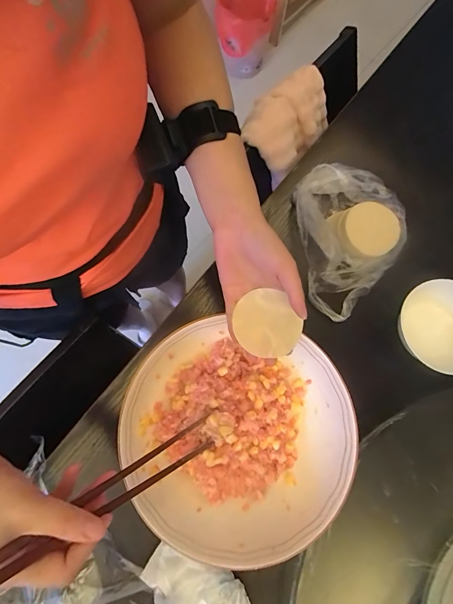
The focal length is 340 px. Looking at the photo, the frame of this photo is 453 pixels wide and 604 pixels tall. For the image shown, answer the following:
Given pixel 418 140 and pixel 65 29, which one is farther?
pixel 418 140

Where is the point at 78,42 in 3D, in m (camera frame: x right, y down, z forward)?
(-0.078, -0.138, 0.178)

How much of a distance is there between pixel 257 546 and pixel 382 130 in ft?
3.33

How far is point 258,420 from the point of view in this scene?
40.9 cm

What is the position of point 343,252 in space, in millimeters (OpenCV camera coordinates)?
(159, -67, 464)

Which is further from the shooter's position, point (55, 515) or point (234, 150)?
point (234, 150)

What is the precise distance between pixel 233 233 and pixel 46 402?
0.49m

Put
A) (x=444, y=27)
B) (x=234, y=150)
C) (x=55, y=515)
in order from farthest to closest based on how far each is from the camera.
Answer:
(x=444, y=27) → (x=234, y=150) → (x=55, y=515)

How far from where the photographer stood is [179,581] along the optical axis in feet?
1.30

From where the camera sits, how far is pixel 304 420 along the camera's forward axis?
17.28 inches

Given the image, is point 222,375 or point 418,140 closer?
point 222,375

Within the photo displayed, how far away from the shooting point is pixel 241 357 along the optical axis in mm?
433

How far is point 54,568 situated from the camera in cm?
23.3

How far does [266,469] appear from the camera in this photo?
411mm

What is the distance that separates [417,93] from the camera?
0.79 m

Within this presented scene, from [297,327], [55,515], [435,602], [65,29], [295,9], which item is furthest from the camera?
[295,9]

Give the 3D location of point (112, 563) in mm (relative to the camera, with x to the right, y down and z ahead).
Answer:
(-132, 305, 397)

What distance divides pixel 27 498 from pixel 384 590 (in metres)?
0.41

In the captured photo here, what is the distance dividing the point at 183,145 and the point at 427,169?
755 mm

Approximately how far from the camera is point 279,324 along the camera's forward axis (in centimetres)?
36.6

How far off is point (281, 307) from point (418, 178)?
2.427 ft

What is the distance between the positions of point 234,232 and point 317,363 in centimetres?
20.5

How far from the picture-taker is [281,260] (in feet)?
1.05
